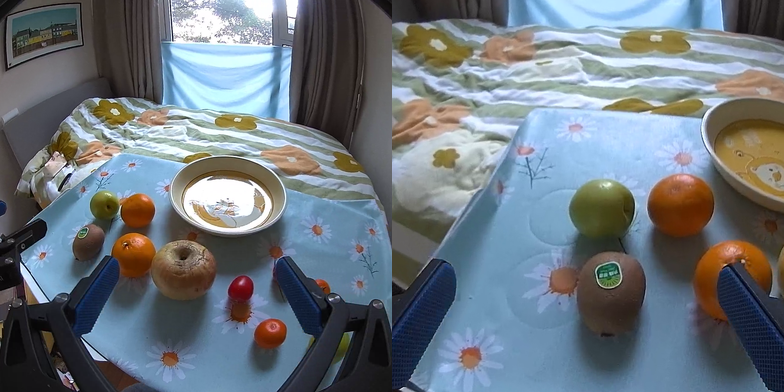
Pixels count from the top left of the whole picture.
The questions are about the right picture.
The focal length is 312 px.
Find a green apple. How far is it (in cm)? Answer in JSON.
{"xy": [601, 208], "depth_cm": 24.2}
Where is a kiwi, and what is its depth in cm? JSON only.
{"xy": [611, 292], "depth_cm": 19.6}
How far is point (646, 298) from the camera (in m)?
0.224
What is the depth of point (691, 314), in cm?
20.9
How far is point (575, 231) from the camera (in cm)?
28.0
